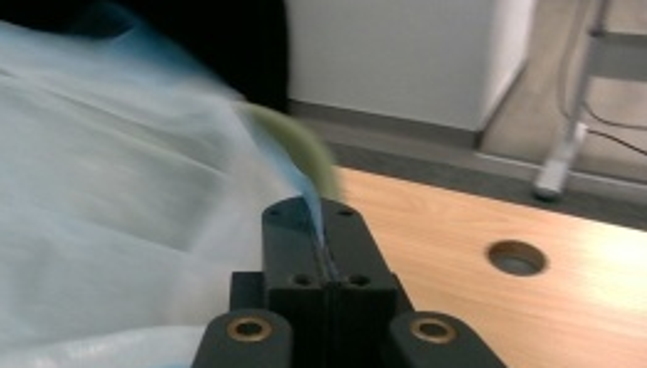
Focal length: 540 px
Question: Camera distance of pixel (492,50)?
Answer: 1.82 m

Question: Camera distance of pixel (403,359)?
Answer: 0.07 m

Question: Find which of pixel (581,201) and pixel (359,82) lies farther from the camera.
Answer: pixel (359,82)

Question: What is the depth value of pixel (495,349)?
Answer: 0.40 m

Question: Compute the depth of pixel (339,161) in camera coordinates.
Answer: 1.90 m

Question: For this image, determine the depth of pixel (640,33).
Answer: 1.67 m

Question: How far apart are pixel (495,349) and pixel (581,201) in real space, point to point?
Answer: 1.41 m

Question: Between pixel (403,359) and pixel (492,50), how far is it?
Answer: 1.88 m

